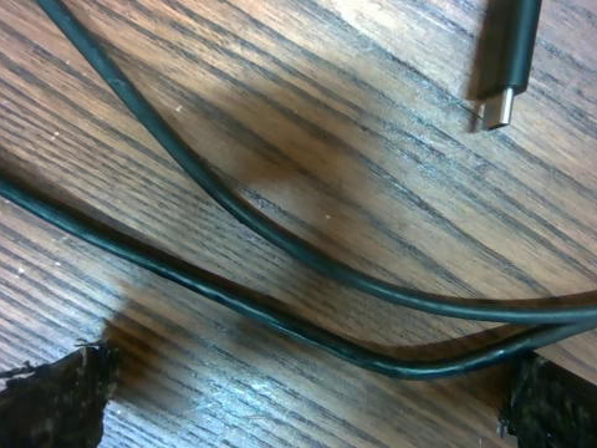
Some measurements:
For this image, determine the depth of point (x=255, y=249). 0.095 m
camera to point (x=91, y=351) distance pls 0.089 m
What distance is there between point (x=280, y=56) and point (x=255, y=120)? 0.015 m
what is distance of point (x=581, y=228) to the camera 0.089 m
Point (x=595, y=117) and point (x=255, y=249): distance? 0.082 m
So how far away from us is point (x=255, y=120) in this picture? 0.090 m
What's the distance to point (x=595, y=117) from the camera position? 0.086 m
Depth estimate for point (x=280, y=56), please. 0.088 m
